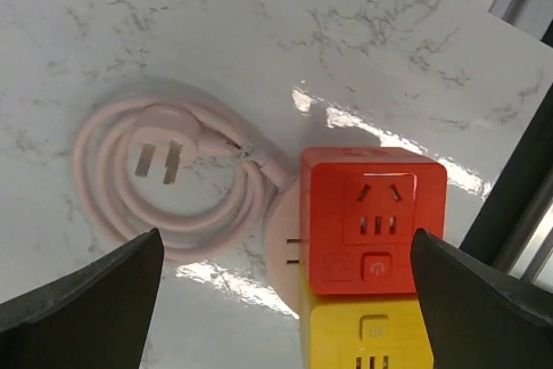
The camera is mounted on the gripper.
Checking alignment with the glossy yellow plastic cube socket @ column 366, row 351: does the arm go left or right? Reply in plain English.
The lateral correction needed for the glossy yellow plastic cube socket @ column 366, row 351 is to the right.

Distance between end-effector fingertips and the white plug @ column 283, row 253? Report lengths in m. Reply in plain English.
The gap between the jaw tips and the white plug @ column 283, row 253 is about 0.114 m.

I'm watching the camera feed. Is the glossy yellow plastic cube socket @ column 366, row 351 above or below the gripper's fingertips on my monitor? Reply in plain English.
The glossy yellow plastic cube socket @ column 366, row 351 appears below the gripper's fingertips in the 2D image.

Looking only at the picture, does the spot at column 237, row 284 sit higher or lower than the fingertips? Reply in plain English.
The spot at column 237, row 284 is lower in the picture.

